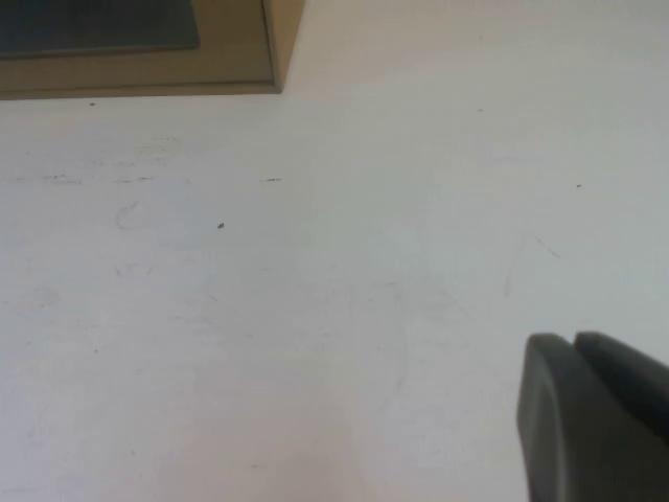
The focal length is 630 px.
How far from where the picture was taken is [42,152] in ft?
1.36

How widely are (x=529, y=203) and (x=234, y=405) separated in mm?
185

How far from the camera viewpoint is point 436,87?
0.43 metres

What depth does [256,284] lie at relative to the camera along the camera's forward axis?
310 millimetres

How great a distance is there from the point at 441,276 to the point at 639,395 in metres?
0.21

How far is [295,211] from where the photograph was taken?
348 millimetres

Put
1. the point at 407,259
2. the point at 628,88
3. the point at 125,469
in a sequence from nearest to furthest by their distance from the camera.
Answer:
the point at 125,469 < the point at 407,259 < the point at 628,88

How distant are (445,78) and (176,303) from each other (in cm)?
24.9

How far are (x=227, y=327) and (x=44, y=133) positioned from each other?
0.769 feet

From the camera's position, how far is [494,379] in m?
0.26

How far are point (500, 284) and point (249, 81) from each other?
0.24m

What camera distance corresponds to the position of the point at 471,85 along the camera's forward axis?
0.43m

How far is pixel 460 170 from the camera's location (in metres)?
0.36

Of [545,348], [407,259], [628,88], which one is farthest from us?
[628,88]

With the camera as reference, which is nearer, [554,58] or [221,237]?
[221,237]

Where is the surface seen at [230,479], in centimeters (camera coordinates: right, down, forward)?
(-3.6, 8.3, 23.7)

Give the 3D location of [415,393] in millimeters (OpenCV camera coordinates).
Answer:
(36, 55, 256)

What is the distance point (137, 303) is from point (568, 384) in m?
0.25

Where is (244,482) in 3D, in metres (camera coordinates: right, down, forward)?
(-0.030, 0.083, 0.236)

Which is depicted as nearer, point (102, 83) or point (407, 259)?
point (407, 259)

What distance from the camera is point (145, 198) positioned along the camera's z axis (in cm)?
37.0

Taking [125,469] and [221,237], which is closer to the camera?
[125,469]

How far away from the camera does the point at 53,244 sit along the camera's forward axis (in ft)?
1.14
